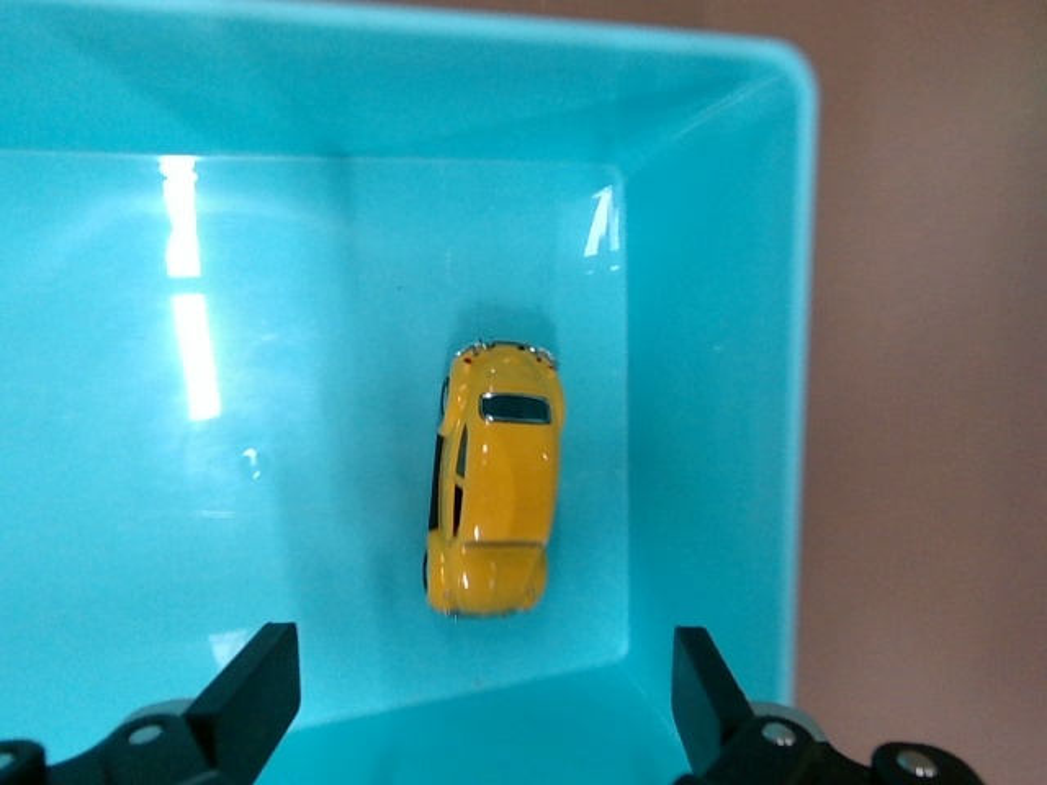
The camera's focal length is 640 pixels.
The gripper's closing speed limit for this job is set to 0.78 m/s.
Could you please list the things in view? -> Toy car, blue bin, gripper fingers, brown surface
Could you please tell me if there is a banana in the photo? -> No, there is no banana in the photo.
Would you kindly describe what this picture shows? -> A yellow toy car sits inside a shiny blue plastic bin on a brown surface, with two black gripper fingers at the bottom edge.
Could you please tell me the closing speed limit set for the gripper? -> The gripper's closing speed limit is 0.78 m/s.
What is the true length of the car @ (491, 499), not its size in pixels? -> about 103 mm
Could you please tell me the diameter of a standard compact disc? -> A standard compact disc is 12 centimetres in diameter.
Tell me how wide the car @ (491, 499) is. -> about 48 mm
